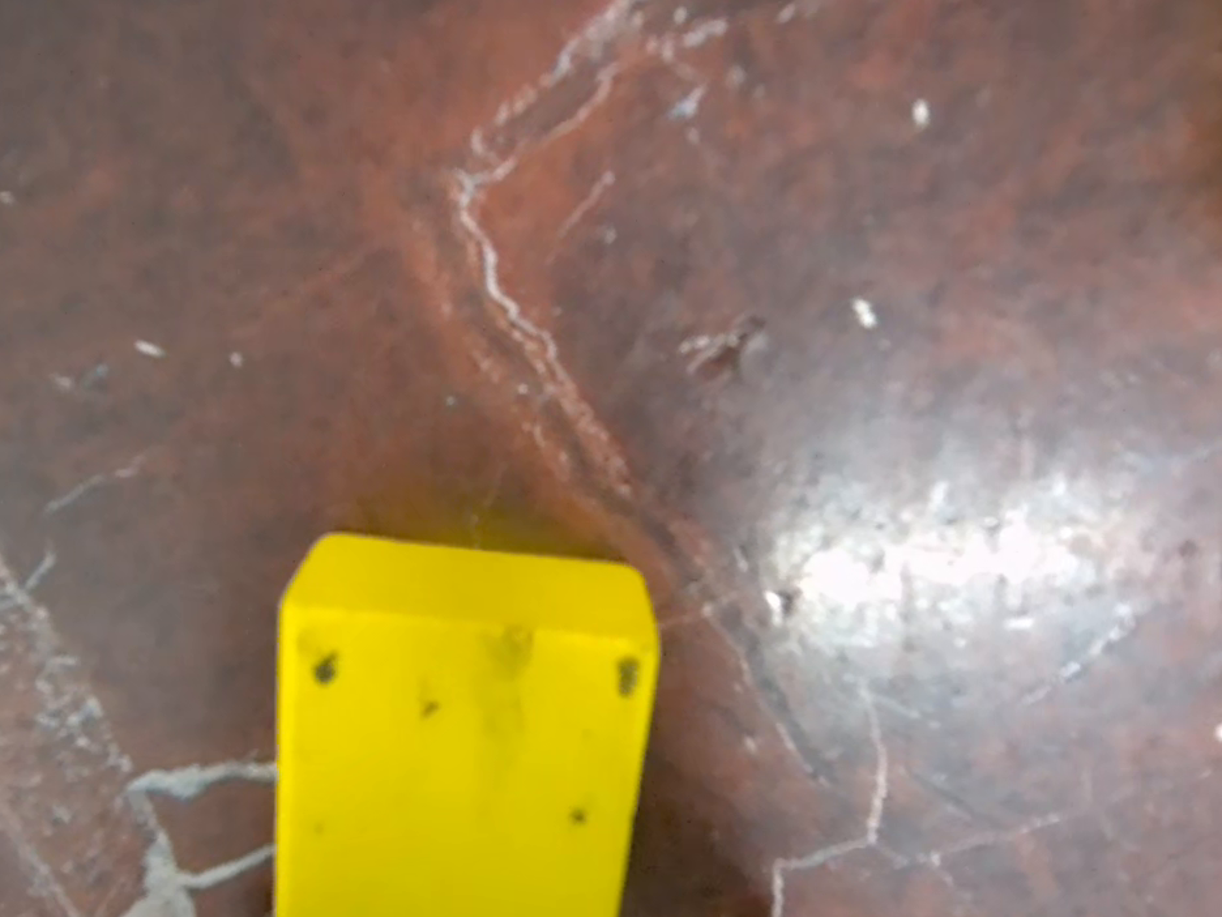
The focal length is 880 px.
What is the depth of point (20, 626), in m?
0.09
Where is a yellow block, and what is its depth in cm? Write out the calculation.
Location: (466, 670)
Edge pixels: (278, 859), (618, 895)
Span in pixels = √((618 − 278)² + (895 − 859)²) = 342 px
Real span ≈ 2.9 cm
Depth = focal length × real span / span in pixels = 880 × 2.9 / 342 = 7.5 cm
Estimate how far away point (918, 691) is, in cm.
8.6
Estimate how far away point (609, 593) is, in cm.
7.5
